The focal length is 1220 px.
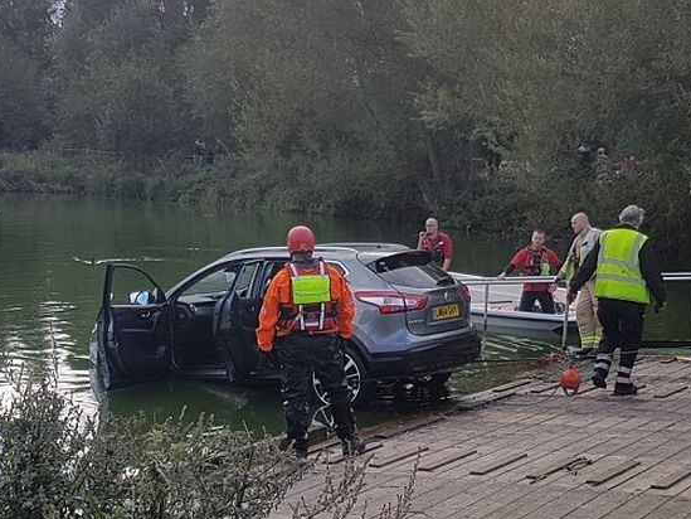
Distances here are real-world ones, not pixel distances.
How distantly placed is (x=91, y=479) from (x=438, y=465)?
358 cm

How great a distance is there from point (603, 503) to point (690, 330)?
1252 centimetres

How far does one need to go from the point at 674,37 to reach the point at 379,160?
896 inches

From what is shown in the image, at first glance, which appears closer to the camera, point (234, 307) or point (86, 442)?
point (86, 442)

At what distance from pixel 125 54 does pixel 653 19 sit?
1979 inches

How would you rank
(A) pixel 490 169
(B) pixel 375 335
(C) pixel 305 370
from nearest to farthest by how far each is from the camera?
(C) pixel 305 370
(B) pixel 375 335
(A) pixel 490 169

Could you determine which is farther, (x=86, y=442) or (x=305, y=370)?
(x=305, y=370)

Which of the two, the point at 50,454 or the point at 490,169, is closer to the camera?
the point at 50,454

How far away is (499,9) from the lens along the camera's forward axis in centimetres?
3268

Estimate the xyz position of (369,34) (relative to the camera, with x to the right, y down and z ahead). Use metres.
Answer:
(0.84, -7.92, 43.02)

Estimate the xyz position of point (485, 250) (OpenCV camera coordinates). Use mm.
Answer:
(4139, -279, 36076)

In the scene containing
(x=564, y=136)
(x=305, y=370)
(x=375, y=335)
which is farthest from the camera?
(x=564, y=136)

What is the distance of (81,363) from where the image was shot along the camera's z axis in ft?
47.2

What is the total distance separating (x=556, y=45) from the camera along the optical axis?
27649 millimetres

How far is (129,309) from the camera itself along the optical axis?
39.6ft

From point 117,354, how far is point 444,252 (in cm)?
638

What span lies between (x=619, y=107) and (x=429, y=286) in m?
16.7

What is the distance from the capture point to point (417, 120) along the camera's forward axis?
42146mm

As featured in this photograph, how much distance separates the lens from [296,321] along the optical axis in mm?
8265

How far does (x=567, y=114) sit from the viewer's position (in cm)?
2739

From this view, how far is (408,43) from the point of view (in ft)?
126

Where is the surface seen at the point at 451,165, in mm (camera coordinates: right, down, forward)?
(3984, -3533, 45911)

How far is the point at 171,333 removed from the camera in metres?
12.3
